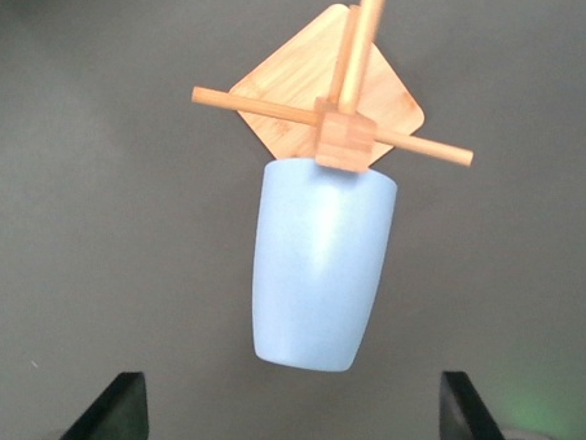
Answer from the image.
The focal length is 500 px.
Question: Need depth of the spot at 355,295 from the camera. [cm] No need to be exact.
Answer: 26 cm.

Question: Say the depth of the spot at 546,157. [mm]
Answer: 558 mm.

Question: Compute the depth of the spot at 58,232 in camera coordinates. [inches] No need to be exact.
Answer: 24 in.

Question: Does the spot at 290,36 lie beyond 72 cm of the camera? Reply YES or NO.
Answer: NO.

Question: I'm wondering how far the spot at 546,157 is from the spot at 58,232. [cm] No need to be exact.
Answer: 57 cm.

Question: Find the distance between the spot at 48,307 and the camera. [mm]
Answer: 626 mm.

